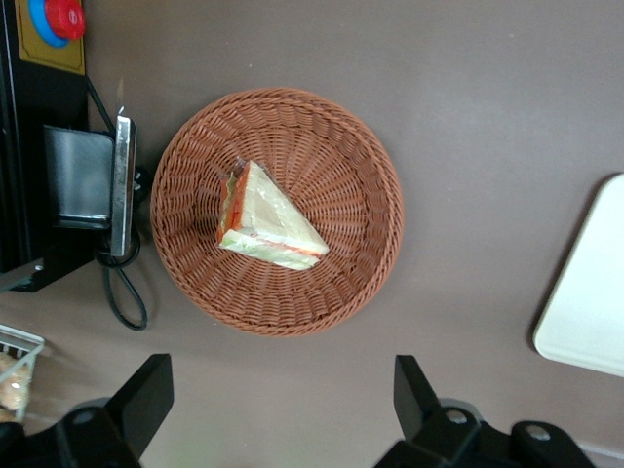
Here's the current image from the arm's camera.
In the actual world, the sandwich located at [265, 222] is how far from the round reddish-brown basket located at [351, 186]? Approximately 0.131 metres
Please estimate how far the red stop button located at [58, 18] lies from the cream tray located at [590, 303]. Approximately 0.703 metres
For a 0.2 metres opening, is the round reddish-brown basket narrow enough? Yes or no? No
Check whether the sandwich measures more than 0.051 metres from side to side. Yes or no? Yes
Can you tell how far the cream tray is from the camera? Approximately 0.509 metres
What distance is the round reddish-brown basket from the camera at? Approximately 0.461 metres
